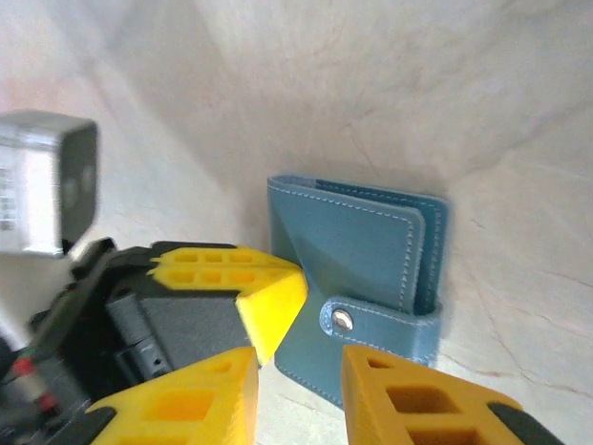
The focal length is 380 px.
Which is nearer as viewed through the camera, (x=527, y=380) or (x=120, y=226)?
(x=527, y=380)

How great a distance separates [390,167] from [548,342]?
0.270 ft

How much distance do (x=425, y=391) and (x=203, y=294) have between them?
8.9cm

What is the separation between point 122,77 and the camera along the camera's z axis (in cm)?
23.6

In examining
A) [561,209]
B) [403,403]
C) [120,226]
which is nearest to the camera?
[403,403]

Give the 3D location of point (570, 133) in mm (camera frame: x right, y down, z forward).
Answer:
(79, -26, 108)

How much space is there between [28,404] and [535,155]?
0.174 m

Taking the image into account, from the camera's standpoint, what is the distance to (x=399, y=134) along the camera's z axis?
138 mm

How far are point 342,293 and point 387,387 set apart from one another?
8.8cm

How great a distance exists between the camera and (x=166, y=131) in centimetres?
22.5

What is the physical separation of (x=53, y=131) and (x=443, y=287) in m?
0.146

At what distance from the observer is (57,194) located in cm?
11.7

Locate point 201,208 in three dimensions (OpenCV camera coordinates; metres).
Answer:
(-0.058, -0.008, 0.228)

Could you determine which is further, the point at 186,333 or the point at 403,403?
the point at 186,333

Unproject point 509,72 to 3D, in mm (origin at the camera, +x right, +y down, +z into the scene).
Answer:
(64, -45, 112)

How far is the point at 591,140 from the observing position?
10.5 centimetres

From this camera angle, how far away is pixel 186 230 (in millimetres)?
244

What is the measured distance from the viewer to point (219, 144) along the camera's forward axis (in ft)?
0.655

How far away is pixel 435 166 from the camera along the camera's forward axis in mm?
134

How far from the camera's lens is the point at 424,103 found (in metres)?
0.130

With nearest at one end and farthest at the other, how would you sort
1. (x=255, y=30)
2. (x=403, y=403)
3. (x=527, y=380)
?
(x=403, y=403) → (x=527, y=380) → (x=255, y=30)

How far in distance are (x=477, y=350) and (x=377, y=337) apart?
0.039m
